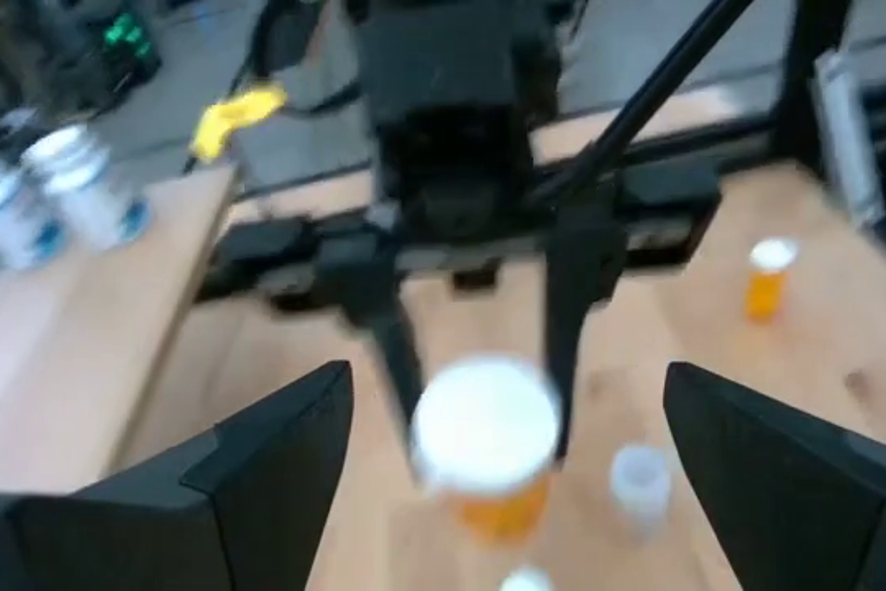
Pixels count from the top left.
If the box drawn around the small orange bottle at (773, 255) is expanded until it covers the white cap at (484, 421) too, which vertical edge of the box stays where it was, the right or left one?
right
Suppose this photo were printed on window glass so it reads correctly from indoors. Seen from outdoors, is the small orange bottle at (773, 255) to the right or left of the white cap at (484, 421)?
left
If depth keying removed only the more distant of the small orange bottle at (773, 255) and the white cap at (484, 421), would the white cap at (484, 421) disappear from the picture?
no
